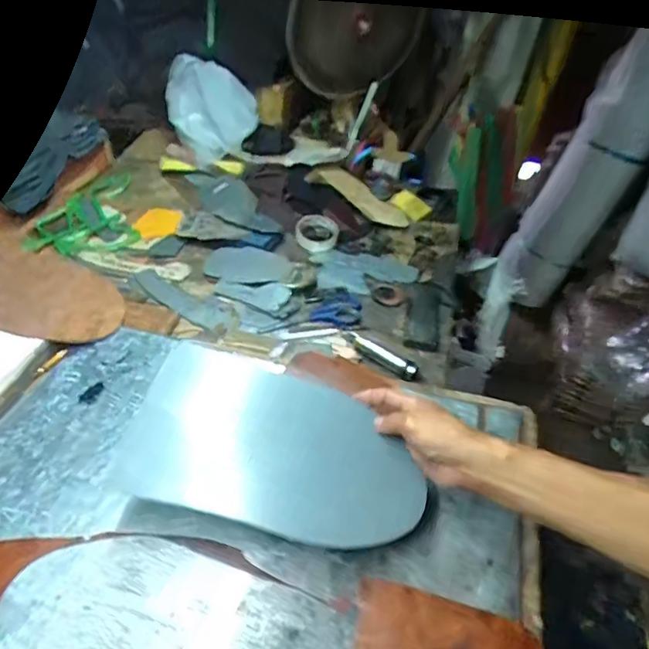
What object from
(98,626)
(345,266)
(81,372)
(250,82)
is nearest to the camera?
(98,626)

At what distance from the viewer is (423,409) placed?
0.496 meters

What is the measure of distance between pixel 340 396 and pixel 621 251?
5.848ft

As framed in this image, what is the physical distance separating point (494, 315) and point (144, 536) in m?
0.871

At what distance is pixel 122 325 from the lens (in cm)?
75.4

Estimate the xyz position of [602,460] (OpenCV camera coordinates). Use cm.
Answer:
(98.4, 48.3, 174.5)

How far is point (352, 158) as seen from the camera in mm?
1205

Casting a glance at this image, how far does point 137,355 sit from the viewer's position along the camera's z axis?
2.336ft

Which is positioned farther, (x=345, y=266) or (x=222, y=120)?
(x=222, y=120)

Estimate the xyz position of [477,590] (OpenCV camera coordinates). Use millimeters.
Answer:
(148, 258, 477)

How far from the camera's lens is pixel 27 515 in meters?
0.529

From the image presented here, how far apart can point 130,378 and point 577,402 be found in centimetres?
154.2

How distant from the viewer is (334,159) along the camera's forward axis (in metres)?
1.159

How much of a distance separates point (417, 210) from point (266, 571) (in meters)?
0.862

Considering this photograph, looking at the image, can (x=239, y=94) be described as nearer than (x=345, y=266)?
No

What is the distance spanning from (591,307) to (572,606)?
1054mm

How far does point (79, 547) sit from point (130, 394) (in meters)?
0.204

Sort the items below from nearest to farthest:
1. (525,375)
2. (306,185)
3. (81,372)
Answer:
(81,372), (306,185), (525,375)

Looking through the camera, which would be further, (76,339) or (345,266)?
(345,266)

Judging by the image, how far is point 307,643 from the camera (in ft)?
1.468

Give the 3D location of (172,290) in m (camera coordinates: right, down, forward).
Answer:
(-0.263, -0.060, 0.855)

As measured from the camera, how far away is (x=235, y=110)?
3.841ft

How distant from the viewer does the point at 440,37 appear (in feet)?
4.285
